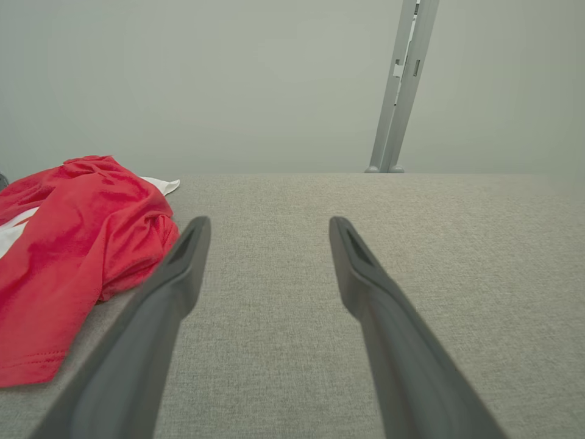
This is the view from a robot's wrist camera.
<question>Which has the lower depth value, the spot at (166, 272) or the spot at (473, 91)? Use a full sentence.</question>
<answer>Depth-wise, of the spot at (166, 272) and the spot at (473, 91), the nearer is the spot at (166, 272).</answer>
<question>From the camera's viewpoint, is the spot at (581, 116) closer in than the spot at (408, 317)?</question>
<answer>no</answer>
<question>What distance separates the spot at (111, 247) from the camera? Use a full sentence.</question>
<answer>Relative to the camera, the spot at (111, 247) sits at a depth of 21.7cm.</answer>
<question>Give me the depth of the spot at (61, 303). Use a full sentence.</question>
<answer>The range from the camera to the spot at (61, 303) is 18.7cm.</answer>
